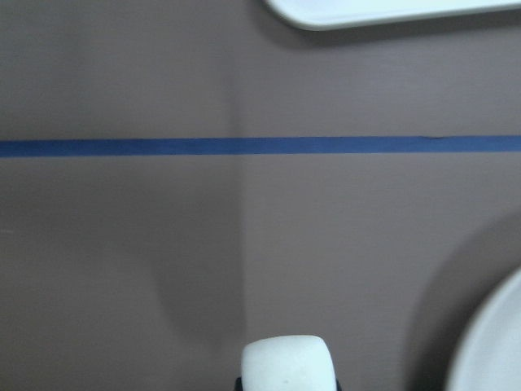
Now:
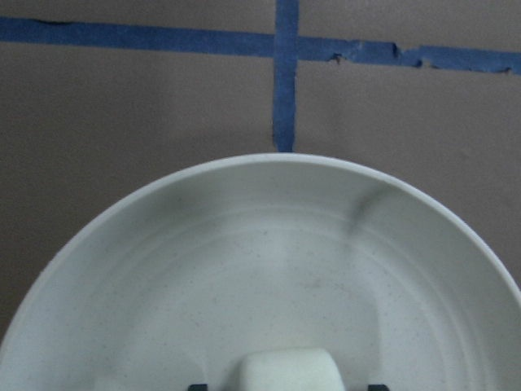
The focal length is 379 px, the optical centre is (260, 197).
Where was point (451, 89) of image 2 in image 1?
out of view
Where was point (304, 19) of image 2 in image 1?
out of view
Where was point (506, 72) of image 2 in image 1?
out of view
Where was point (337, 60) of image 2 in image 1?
out of view
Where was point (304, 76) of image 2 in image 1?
out of view
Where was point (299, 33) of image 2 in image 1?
out of view
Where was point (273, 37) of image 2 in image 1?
out of view
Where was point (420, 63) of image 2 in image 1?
out of view
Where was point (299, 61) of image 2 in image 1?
out of view
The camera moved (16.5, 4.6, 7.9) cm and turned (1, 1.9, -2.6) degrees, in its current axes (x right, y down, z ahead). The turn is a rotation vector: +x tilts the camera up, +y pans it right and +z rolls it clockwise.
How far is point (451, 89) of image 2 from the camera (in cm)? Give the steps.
Match in image 1: out of view, so can't triangulate
Depth ≈ 16.4 cm
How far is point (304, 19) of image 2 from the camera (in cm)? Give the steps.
Match in image 1: out of view, so can't triangulate
Depth ≈ 16.0 cm
